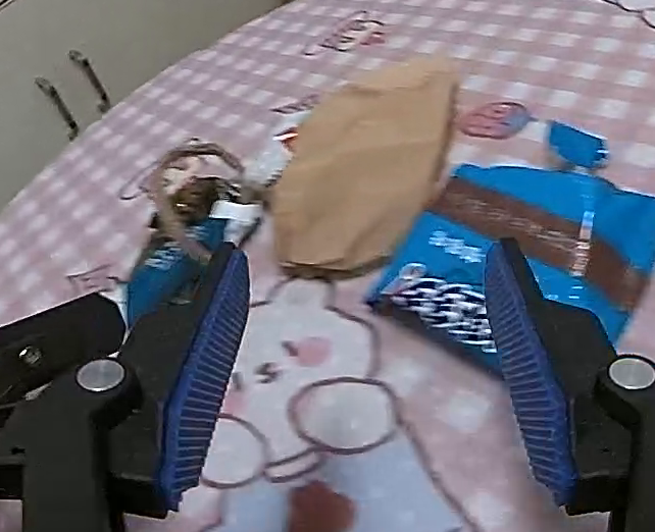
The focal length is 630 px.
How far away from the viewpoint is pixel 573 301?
0.160m

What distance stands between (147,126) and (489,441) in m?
0.299

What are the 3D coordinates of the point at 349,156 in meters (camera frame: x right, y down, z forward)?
(0.008, -0.042, 0.239)

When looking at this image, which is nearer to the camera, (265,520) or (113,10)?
(265,520)

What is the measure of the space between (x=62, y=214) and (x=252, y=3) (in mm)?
894

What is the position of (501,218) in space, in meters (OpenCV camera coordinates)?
(0.051, -0.013, 0.180)

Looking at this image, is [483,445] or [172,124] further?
[172,124]

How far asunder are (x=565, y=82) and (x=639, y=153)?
0.209 ft

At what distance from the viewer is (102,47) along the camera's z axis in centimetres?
86.2

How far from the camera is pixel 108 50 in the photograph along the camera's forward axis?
87.3 centimetres

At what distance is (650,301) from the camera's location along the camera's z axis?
17.6 cm

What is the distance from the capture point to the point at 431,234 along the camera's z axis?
19.3cm

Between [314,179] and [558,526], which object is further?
[314,179]

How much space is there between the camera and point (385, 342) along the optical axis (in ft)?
0.680

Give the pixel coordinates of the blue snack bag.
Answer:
(605, 236)

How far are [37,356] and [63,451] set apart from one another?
9.2cm

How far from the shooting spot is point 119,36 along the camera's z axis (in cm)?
88.4

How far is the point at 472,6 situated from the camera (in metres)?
0.348
